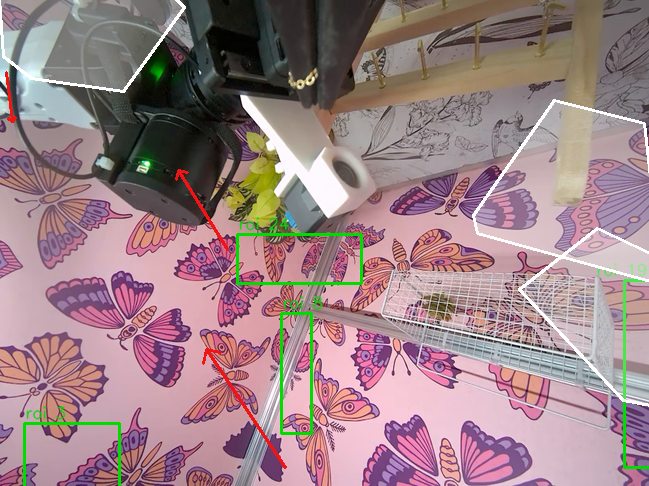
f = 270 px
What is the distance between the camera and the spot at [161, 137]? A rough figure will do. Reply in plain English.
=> It's roughly 19 cm from the lens.
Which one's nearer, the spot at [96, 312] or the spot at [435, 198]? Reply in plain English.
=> the spot at [96, 312]
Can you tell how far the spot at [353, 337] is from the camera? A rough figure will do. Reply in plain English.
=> The spot at [353, 337] sits about 72 cm away.
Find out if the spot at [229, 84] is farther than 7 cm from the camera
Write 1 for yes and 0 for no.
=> 1
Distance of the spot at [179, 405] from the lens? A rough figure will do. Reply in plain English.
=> Roughly 64 cm.
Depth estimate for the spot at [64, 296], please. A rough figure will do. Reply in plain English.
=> I'd say 52 cm.
